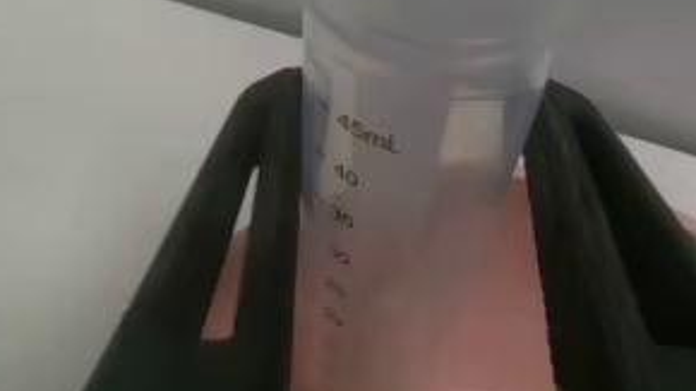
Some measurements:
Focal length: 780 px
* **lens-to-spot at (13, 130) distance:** 226 millimetres
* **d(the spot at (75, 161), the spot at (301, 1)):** 81 millimetres
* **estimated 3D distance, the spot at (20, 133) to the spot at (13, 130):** 2 millimetres
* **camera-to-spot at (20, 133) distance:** 226 millimetres
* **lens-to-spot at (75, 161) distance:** 223 millimetres
